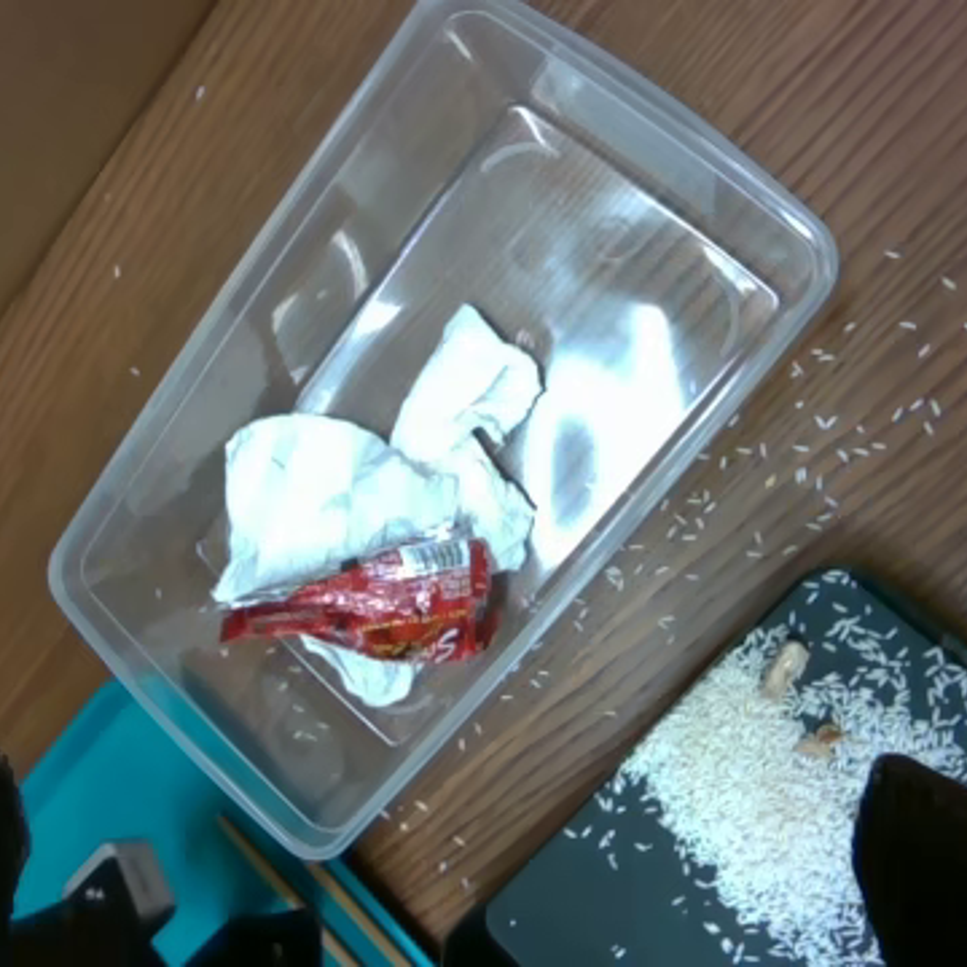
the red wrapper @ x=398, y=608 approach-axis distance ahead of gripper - 28 cm
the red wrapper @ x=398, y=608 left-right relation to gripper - left
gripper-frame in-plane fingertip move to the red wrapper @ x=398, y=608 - left by 2 cm, down by 16 cm
